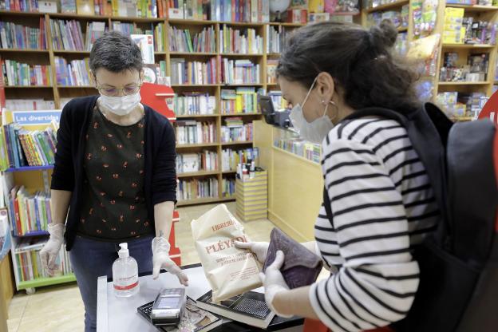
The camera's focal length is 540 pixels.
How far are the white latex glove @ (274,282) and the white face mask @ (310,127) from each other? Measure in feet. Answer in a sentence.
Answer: The Euclidean distance from the white latex glove @ (274,282) to the white face mask @ (310,127) measures 1.3 ft.
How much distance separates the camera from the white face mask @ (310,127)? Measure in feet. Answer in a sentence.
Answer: Relative to the camera, the white face mask @ (310,127) sits at a depth of 4.6 ft.
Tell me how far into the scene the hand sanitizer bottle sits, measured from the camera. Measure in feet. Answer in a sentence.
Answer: From where the picture was taken, the hand sanitizer bottle is about 5.5 ft away.
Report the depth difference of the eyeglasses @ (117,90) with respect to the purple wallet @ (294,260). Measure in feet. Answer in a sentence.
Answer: Along the optical axis, the eyeglasses @ (117,90) lie beyond the purple wallet @ (294,260) by 1.7 ft.
